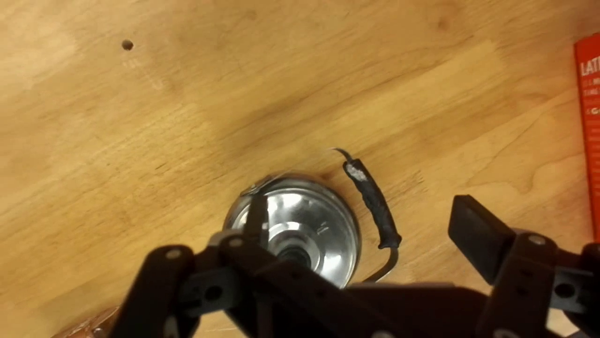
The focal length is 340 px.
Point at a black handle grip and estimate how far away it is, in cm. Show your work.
Position in the image: (355, 169)
Endpoints: (353, 159), (392, 247)
Apparent size = √((392 - 353)² + (247 - 159)²) = 96 px
Real size ≈ 7.2 cm
Depth = focal length · real size / apparent size = 340 · 7.2 / 96 = 25.5 cm
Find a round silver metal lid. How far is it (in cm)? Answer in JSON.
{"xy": [313, 226], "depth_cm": 24.5}
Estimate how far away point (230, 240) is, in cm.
11.4
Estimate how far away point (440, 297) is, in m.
0.09
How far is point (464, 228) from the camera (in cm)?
15.0
